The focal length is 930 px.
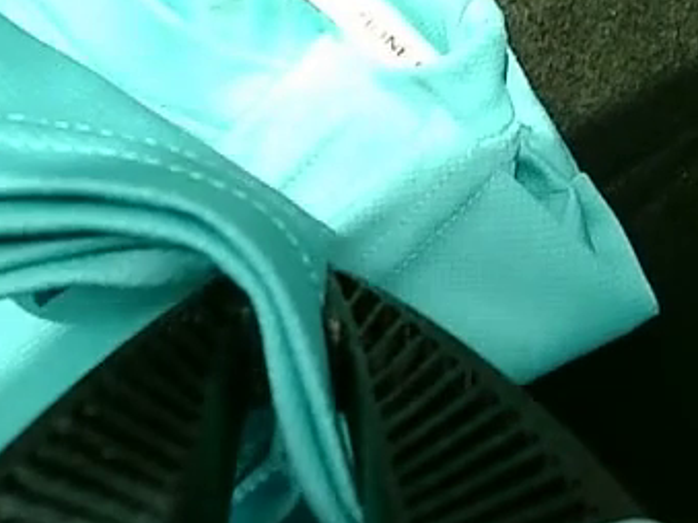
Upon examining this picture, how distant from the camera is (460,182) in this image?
0.139 meters

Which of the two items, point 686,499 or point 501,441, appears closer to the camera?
point 501,441

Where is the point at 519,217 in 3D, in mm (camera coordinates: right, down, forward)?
(26, -7, 141)

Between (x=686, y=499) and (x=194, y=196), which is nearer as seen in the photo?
(x=194, y=196)

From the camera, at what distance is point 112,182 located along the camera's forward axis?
11.9cm

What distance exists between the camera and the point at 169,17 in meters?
0.162

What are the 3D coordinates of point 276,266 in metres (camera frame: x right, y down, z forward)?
(-0.009, 0.001, 0.124)

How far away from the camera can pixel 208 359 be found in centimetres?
11.2

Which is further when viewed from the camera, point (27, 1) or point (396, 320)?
point (27, 1)

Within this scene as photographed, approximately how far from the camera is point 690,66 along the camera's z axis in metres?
0.185

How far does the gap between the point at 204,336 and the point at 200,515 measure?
0.025m

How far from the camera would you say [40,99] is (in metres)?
0.119

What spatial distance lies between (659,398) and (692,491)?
0.071 feet

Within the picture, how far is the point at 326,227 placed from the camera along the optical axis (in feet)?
0.443

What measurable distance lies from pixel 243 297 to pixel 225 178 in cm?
1.6

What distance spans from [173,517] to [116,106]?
5.6cm

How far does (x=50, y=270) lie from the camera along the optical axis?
125 millimetres

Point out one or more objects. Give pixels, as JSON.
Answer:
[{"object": "teal shirt", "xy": [359, 130]}]
